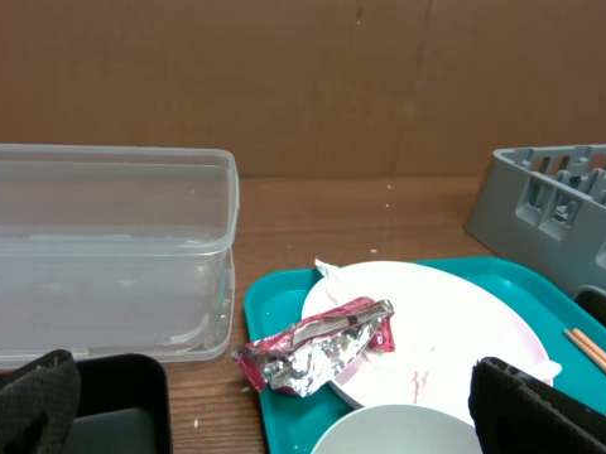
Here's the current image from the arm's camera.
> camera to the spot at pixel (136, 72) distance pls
Close to 51.3 centimetres.
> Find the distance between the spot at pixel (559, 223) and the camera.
Approximately 42.4 centimetres.
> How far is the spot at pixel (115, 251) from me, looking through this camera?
Around 24.2 centimetres.
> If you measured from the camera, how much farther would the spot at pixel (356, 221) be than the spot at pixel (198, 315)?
Estimated 22.4 centimetres.
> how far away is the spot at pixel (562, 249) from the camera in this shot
41.8 centimetres, roughly.
